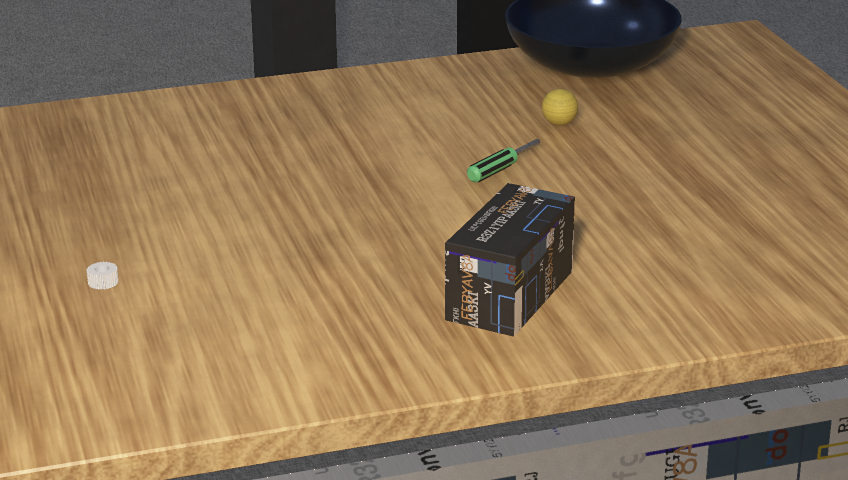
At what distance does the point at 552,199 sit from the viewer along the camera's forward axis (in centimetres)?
163.3

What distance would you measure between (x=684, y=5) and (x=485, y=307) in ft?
11.048

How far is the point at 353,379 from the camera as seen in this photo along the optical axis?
1.513 meters

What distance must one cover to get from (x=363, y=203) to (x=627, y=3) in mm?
524

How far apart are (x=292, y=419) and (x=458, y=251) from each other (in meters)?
0.209

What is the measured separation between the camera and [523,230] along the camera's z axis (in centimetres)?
158.0

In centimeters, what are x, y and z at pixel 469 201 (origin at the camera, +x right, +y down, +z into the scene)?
(4.4, -3.7, 180.2)

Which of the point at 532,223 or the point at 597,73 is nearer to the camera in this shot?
the point at 532,223

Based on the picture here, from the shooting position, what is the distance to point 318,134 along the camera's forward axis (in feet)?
6.378

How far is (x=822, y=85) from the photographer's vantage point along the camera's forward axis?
205.3 cm

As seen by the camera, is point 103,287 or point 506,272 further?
point 103,287

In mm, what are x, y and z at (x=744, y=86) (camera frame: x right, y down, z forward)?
(349, -167, 2052)

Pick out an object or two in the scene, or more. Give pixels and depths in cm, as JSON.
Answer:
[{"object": "ball", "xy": [559, 107], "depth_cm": 193.7}, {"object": "bowl", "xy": [593, 32], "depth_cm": 216.6}]

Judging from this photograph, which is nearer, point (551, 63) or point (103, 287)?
point (103, 287)

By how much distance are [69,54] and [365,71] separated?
2581 mm

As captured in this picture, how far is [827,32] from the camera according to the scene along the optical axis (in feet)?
15.224

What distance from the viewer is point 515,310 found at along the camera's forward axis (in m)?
1.562

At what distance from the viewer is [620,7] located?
85.35 inches
